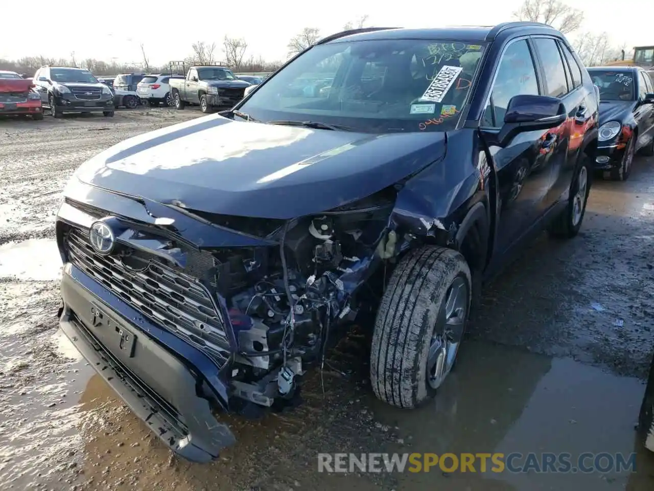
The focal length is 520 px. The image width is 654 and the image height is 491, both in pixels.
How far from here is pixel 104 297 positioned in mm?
2359

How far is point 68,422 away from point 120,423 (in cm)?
27

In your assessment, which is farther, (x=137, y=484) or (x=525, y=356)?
(x=525, y=356)

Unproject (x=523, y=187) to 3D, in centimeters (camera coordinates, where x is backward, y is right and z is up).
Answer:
(-334, 128, 38)

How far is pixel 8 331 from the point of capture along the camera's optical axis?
11.5ft

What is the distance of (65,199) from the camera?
2566 millimetres

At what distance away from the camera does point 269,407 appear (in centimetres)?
205

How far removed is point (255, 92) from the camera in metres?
3.84

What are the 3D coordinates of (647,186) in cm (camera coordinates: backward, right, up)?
(-766, 476, 87)

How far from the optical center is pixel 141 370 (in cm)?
214

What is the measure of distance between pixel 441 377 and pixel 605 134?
244 inches

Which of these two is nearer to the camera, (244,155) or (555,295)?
(244,155)

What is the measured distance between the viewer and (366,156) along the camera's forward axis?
2334 mm

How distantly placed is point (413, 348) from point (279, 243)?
0.86 m

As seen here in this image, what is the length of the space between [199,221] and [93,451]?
1.32 meters

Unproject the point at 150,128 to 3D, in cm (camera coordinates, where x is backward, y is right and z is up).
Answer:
(-1515, -517, 345)

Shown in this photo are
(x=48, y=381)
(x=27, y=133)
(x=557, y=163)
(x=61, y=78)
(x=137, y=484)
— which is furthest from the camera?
(x=61, y=78)

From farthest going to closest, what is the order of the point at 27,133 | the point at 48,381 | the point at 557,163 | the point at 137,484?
the point at 27,133 → the point at 557,163 → the point at 48,381 → the point at 137,484

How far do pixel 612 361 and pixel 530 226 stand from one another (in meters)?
1.07

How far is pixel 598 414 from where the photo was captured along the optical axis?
2701 mm

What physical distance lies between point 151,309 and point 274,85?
217 centimetres

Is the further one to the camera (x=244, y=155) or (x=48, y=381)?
(x=48, y=381)

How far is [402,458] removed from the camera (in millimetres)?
2428
